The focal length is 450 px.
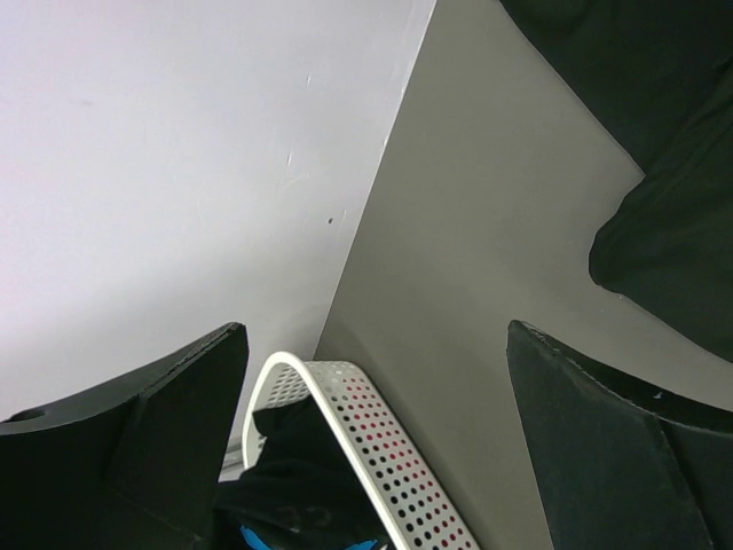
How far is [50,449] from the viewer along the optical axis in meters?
0.06

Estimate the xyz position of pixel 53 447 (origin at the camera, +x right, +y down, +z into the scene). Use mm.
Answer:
(-44, 24, 61)

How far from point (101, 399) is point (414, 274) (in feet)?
1.14

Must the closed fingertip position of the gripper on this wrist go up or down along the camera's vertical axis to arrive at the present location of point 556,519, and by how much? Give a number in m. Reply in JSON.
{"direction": "down", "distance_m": 0.040}

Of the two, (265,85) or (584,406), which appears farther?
(265,85)

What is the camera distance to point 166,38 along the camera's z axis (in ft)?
0.95

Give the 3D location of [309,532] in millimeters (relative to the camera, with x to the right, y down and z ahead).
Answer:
(-46, 187, 324)

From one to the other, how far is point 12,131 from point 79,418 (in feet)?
0.95

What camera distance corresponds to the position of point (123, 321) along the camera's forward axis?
1.297ft

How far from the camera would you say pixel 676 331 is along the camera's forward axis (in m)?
0.25

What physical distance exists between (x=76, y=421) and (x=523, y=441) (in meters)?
0.33

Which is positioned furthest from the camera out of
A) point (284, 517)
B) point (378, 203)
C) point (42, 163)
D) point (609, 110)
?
point (378, 203)

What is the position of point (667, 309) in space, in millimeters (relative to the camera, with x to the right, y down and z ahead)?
(155, 18, 233)

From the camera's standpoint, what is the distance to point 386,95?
1.327 ft

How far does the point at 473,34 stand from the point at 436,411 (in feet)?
1.04

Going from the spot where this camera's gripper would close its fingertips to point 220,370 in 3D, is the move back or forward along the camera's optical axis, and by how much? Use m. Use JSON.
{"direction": "back", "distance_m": 0.025}

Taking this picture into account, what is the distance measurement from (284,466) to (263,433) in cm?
12.0

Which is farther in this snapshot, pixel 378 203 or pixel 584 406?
pixel 378 203

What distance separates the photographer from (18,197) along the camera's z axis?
29.6 centimetres

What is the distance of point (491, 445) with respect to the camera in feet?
1.18

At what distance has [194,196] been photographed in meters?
0.36

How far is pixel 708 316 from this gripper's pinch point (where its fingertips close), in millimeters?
184

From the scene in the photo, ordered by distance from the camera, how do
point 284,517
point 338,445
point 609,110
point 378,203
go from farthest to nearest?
point 378,203
point 338,445
point 284,517
point 609,110

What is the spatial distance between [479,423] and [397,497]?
0.09m

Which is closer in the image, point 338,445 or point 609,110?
point 609,110

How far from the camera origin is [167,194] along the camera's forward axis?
351 millimetres

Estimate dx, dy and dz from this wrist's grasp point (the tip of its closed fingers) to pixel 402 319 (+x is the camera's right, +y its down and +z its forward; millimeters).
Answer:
(28, 23, 287)
